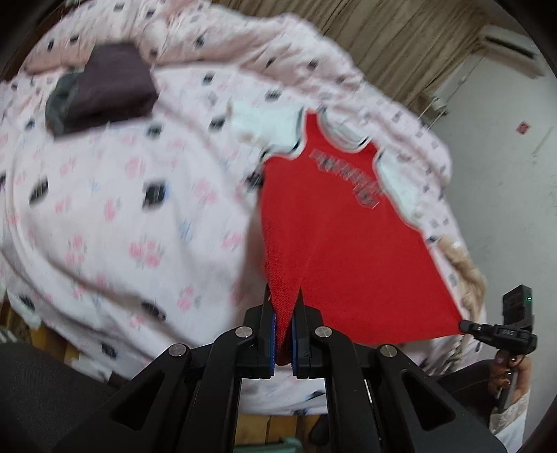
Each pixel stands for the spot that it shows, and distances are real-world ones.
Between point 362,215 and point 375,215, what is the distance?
0.092 feet

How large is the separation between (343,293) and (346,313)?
0.02 meters

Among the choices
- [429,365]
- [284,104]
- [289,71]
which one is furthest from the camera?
[289,71]

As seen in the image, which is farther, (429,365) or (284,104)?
(284,104)

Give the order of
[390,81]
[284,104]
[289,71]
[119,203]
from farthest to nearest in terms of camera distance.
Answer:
[390,81], [289,71], [284,104], [119,203]

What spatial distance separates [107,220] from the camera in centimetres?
11.4

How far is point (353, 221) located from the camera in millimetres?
213

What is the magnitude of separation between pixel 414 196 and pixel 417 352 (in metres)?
0.31

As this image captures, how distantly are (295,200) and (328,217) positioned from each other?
1.42 inches

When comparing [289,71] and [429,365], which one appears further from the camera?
[289,71]

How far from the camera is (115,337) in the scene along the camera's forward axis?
0.388 ft

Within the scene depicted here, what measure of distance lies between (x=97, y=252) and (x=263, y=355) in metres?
0.13

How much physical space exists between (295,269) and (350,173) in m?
0.20

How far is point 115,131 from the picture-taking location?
0.468ft

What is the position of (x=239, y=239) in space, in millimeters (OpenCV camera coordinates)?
(-29, 3, 151)

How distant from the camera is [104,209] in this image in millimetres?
115

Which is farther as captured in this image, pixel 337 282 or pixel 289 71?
pixel 289 71

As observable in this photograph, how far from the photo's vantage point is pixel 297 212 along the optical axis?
6.83 inches

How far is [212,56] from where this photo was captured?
33.6 cm

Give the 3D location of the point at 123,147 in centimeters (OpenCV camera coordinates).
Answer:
(-13.8, -7.8, 14.1)

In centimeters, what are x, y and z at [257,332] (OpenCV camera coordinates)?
(-0.9, 3.8, 7.7)

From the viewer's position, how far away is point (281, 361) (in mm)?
82

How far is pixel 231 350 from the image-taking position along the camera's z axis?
0.215 ft
